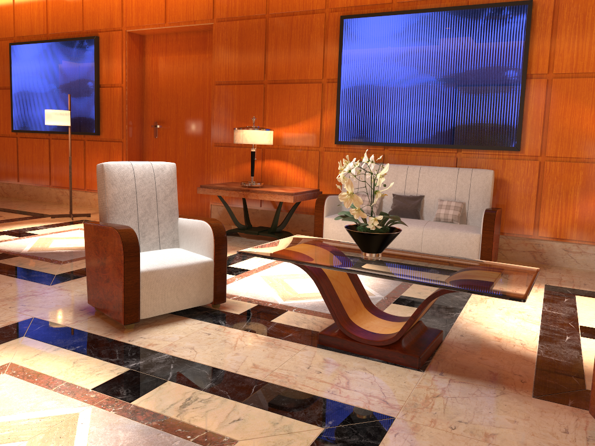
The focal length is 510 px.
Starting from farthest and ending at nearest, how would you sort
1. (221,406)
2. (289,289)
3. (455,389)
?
1. (289,289)
2. (455,389)
3. (221,406)

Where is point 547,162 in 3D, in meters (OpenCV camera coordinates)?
(2.46, -0.40, 5.07)

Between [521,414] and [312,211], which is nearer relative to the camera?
[521,414]

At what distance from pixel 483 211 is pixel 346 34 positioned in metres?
2.48

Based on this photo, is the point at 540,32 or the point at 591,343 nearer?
the point at 591,343

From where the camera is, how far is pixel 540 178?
5.13m

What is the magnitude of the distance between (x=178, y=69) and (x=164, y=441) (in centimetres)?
634

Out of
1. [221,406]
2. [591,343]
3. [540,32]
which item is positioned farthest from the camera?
[540,32]

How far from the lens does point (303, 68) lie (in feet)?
20.3

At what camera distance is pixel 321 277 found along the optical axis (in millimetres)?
2943

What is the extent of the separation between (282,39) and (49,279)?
12.6 feet

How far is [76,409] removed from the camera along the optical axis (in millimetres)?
2135

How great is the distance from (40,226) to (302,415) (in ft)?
17.2

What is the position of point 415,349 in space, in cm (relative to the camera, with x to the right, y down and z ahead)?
(62, 78, 272)

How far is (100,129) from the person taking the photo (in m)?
7.77

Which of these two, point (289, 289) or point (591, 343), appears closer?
point (591, 343)

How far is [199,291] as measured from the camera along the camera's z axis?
332 cm

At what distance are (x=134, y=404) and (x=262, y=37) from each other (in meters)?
5.11

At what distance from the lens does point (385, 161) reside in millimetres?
5835

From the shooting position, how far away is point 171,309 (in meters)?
3.19

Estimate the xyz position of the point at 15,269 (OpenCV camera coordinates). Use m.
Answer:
(-2.34, 0.56, 4.27)

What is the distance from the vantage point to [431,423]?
7.00 feet

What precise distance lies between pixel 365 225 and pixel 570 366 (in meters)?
1.32
